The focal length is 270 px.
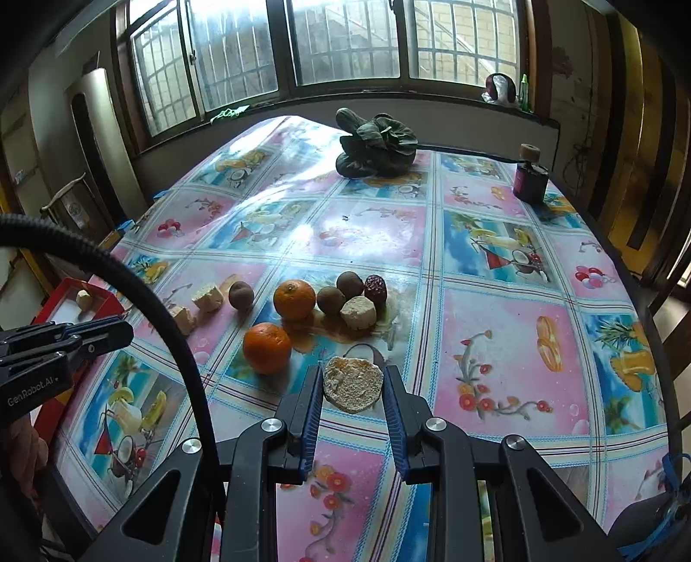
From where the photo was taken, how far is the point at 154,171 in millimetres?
1365

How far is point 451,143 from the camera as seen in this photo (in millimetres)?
1007

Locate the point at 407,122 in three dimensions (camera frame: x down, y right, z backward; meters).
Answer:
(-0.851, 0.275, -0.990)

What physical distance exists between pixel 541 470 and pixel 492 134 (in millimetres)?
1362

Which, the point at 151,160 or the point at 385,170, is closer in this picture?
the point at 385,170

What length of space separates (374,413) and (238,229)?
29.2 centimetres

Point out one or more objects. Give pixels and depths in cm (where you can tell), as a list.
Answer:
- black cable (164, 311)
- red date (375, 288): 20.9 cm
- round pale chunk (352, 385): 11.4 cm

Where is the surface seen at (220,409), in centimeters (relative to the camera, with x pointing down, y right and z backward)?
(7.2, -9.0, -16.4)

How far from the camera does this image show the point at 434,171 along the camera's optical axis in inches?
16.16

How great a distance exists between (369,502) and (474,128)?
4.452 feet

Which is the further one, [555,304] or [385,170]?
[385,170]

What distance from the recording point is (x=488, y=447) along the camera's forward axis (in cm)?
6.6

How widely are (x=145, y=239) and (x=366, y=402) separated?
0.441m

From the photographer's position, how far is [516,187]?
1.111ft

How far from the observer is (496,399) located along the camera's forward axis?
151 mm

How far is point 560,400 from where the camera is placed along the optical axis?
0.138 metres

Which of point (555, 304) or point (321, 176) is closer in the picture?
point (555, 304)

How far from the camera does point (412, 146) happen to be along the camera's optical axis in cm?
39.9
